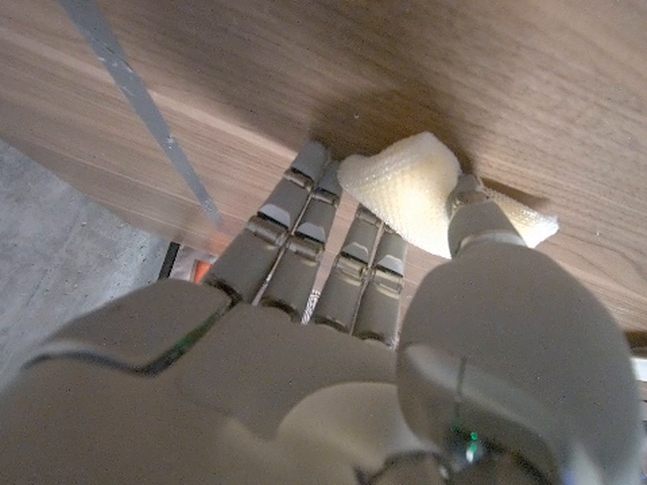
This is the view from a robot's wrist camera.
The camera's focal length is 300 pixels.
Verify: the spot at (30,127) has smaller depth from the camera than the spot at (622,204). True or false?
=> false
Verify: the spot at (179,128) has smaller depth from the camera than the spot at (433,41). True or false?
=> false
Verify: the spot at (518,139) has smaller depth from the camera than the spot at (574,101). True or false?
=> false
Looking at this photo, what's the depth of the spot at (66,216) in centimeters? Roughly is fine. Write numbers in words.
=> forty-nine centimetres
